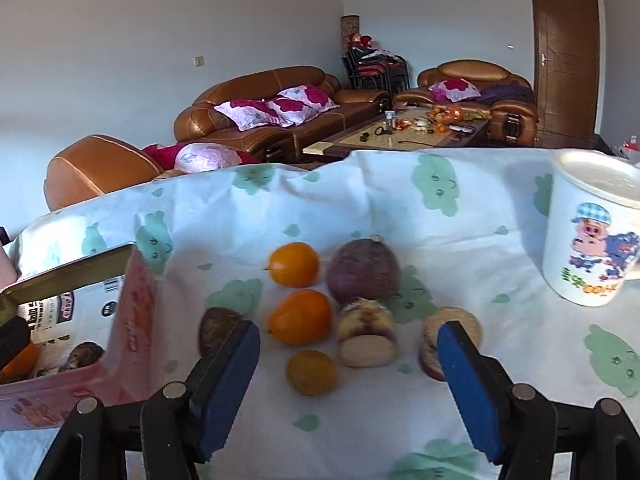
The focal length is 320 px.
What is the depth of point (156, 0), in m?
1.76
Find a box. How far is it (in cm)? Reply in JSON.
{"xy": [119, 379], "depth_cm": 14.0}
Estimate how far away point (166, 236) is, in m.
0.29
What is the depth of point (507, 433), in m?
0.06
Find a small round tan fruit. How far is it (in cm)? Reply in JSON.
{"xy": [312, 371], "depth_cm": 16.3}
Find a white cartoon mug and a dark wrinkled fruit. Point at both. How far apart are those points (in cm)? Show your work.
White cartoon mug: at (607, 205), depth: about 15.0 cm
Dark wrinkled fruit: at (362, 269), depth: about 20.2 cm
Offset in the image plane: about 15.6 cm
Depth offset = 20.2 - 15.0 = 5.2 cm
Straight-line distance = sqrt(offset in the image plane^2 + depth offset^2) = sqrt(15.6^2 + 5.2^2) = 16.4 cm
